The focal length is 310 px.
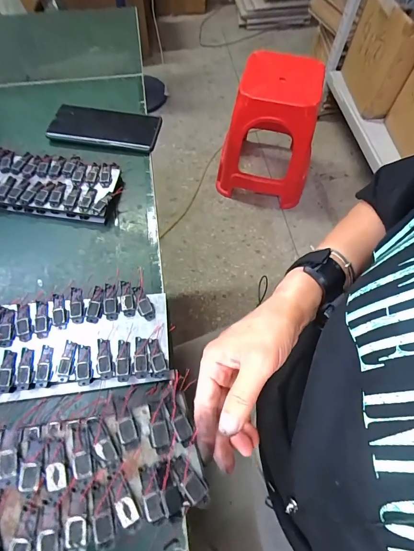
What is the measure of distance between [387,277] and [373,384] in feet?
0.235

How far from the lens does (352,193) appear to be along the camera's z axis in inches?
53.70

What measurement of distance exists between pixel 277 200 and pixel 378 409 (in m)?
1.203

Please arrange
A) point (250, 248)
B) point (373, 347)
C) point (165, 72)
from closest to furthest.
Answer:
1. point (373, 347)
2. point (250, 248)
3. point (165, 72)

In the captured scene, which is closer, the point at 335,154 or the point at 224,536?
the point at 224,536

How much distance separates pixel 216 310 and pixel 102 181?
2.486ft

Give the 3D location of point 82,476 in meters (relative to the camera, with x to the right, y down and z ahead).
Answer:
(-0.089, 0.144, 0.225)

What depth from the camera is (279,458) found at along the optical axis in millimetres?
363

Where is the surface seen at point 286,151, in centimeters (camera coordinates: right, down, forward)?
(35.3, -55.0, 138.9)

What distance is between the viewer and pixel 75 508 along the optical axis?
21.9 centimetres

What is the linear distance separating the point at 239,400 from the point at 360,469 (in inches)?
3.44

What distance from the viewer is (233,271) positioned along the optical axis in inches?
46.61

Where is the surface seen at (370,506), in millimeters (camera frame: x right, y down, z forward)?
(96, 136, 185)

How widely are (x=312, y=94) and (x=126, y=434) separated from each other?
4.605 ft

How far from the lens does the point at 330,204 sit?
4.357 feet

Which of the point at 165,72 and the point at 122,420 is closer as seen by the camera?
the point at 122,420

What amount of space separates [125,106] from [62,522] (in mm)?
612

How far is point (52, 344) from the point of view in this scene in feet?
1.041

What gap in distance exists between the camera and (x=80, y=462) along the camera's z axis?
0.227 metres

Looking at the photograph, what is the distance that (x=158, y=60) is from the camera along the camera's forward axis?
161.6 cm

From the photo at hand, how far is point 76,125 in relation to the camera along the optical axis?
46.9 cm

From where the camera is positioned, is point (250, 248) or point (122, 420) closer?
point (122, 420)

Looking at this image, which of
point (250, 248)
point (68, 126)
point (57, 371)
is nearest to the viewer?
point (57, 371)
